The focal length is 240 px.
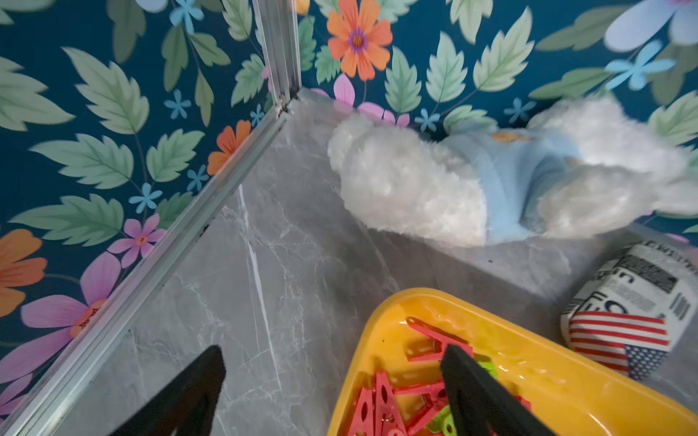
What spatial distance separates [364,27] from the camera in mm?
282

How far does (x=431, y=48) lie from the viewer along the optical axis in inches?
10.37

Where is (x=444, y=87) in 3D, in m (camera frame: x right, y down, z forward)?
(0.124, -0.144, 0.285)

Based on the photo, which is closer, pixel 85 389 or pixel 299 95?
pixel 85 389

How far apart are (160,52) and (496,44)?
0.319 m

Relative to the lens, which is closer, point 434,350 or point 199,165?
point 434,350

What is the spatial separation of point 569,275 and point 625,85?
171 mm

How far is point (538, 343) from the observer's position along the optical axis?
0.171 meters

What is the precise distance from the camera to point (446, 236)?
0.199 metres

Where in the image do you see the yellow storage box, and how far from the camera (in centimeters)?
(547,362), 18.8 centimeters

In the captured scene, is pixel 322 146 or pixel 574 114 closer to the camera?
pixel 574 114

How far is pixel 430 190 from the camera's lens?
0.581 ft

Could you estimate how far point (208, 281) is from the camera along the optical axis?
0.820 ft

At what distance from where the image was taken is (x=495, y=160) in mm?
197

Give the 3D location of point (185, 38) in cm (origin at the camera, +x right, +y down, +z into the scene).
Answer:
(-15.4, -17.1, 24.5)

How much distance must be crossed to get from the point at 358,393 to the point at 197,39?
360 millimetres

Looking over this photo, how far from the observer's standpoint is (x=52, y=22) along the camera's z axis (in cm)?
16.6

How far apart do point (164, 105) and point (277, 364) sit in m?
0.265

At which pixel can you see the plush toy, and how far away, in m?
[434,181], 0.178 m
